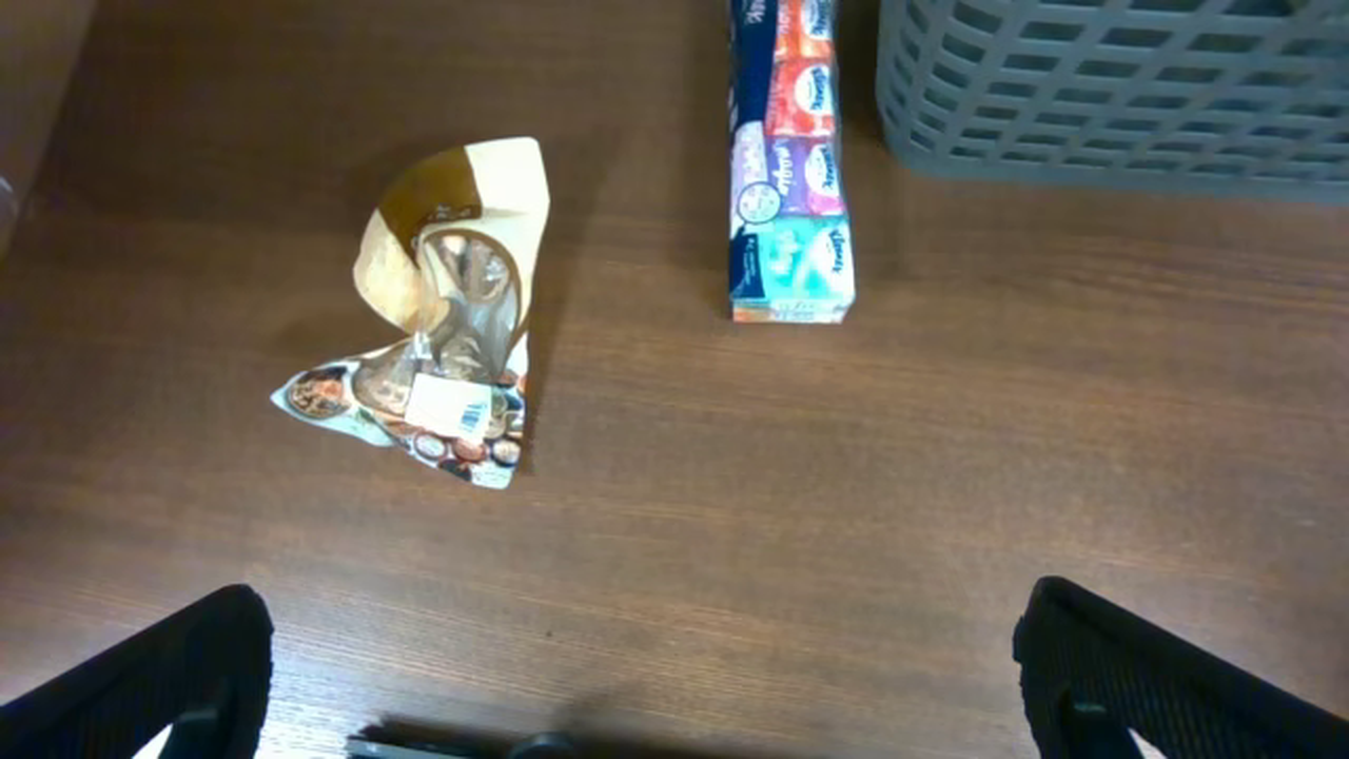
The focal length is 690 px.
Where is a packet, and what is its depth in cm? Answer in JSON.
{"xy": [424, 397], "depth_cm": 41.4}
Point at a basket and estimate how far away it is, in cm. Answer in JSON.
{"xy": [1118, 93], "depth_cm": 34.6}
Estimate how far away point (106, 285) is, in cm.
49.6
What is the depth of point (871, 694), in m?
0.396
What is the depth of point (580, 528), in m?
0.430
